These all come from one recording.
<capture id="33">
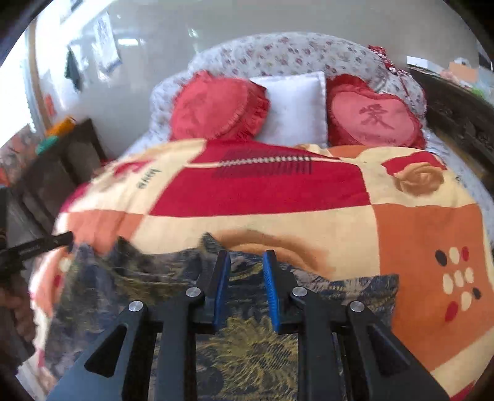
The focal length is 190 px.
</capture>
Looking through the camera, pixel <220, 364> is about 12.7 centimeters away.
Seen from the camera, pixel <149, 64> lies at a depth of 83.4 centimeters.
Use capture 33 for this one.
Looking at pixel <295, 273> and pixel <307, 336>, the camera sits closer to pixel <307, 336>.
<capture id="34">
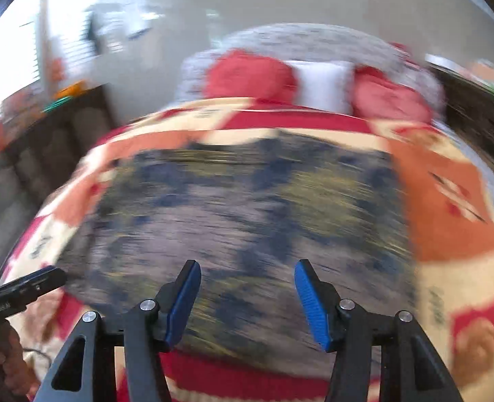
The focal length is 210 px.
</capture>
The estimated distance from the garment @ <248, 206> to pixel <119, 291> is 18.5 centimeters.
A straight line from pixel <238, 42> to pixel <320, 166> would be 89.9 centimeters long.
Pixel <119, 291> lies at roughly 18.8 centimeters from the camera.
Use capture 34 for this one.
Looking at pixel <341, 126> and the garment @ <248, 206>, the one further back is pixel <341, 126>.
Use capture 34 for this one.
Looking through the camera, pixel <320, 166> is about 26.8 centimeters away.
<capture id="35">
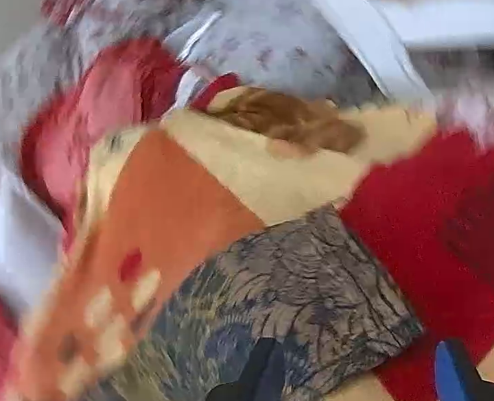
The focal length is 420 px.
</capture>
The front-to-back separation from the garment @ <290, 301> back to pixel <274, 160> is 13.4 centimeters.
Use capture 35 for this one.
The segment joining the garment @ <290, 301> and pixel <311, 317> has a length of 1.5 centimeters.
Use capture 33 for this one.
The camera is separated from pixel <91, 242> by 25.2 centimeters.
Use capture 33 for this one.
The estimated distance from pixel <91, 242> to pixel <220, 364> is 29.6 centimeters.
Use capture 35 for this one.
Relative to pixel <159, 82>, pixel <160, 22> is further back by 14.4 centimeters.
